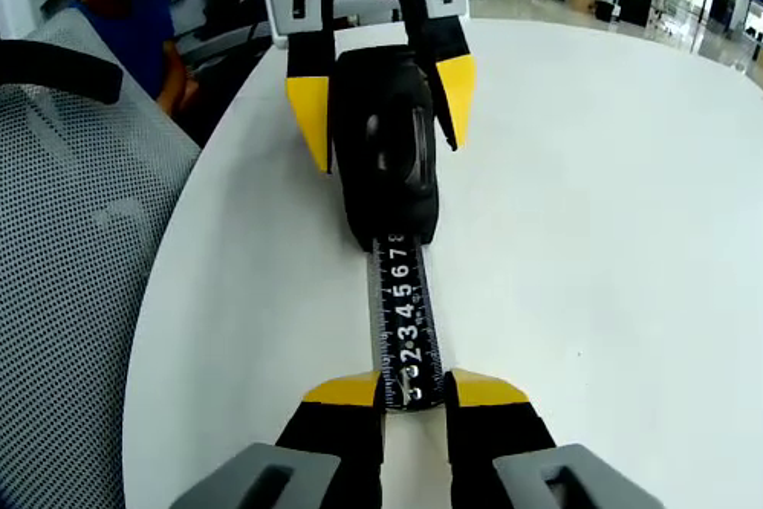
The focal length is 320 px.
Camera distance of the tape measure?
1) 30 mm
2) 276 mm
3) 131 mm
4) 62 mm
3)
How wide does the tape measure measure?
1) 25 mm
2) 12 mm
1)
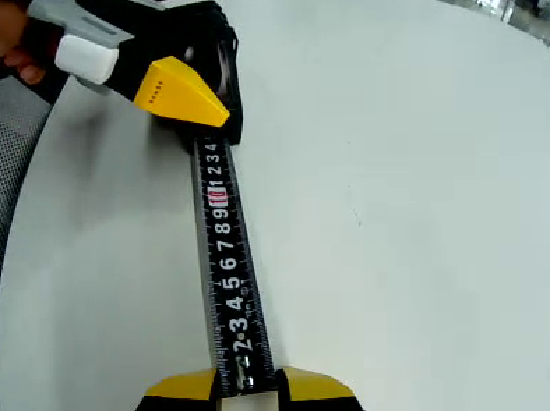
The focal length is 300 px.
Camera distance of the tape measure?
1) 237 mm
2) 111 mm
2)
